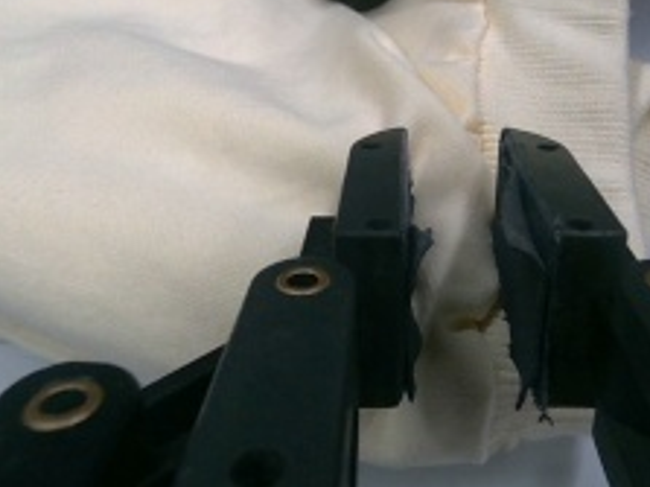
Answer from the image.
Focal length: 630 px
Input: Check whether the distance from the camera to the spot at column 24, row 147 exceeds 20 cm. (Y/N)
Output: N
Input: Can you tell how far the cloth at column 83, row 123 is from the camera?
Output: 12 cm
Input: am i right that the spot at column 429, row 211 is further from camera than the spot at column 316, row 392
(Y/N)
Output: Y
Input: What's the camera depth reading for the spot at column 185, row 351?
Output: 11 cm
